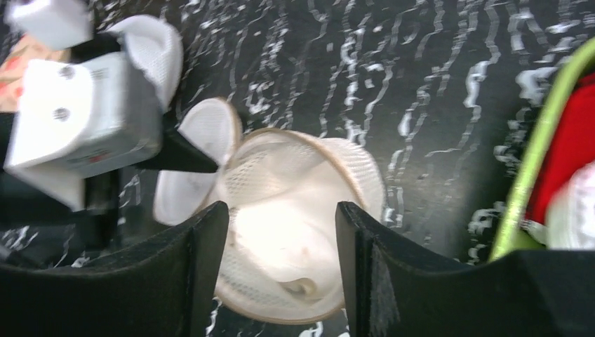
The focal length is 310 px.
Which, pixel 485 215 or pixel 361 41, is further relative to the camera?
pixel 361 41

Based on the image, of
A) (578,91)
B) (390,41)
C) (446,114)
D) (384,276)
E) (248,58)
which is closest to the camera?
(384,276)

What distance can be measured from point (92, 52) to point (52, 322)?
13.6 centimetres

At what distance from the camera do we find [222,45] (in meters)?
0.414

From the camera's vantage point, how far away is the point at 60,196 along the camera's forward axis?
155 mm

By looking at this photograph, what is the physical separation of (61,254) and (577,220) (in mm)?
613

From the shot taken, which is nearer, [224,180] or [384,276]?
[384,276]

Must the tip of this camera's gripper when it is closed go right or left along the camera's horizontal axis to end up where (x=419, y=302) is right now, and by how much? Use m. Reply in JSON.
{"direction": "right", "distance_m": 0.030}

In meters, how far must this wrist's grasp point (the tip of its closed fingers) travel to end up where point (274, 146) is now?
0.113

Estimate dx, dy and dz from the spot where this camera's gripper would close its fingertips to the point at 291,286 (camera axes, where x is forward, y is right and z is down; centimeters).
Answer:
(9.9, 0.3, 7.7)

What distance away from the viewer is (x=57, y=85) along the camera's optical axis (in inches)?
4.73

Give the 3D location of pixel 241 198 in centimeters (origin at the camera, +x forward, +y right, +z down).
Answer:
(27.4, -5.1, 2.4)

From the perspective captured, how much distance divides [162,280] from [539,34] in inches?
15.89

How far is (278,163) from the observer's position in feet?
0.865

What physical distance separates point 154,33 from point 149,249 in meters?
0.392

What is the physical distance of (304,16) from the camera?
38.5 cm

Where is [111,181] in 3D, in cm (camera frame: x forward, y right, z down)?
(19.0, -11.7, 0.6)

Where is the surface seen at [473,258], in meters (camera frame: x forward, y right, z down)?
(0.303, 0.176, 0.087)

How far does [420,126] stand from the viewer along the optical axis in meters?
0.331

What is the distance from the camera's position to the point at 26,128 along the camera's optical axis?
0.120m

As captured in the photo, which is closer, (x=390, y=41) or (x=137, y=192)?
(x=390, y=41)

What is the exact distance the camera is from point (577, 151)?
242 mm

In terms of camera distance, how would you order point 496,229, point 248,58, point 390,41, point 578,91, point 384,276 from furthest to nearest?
point 248,58 → point 390,41 → point 496,229 → point 578,91 → point 384,276

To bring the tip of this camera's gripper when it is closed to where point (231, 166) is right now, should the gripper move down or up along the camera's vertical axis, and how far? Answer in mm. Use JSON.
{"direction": "up", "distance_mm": 21}

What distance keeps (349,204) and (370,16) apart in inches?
12.18

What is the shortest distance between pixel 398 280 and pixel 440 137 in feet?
0.976

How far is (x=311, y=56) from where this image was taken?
37.6 cm
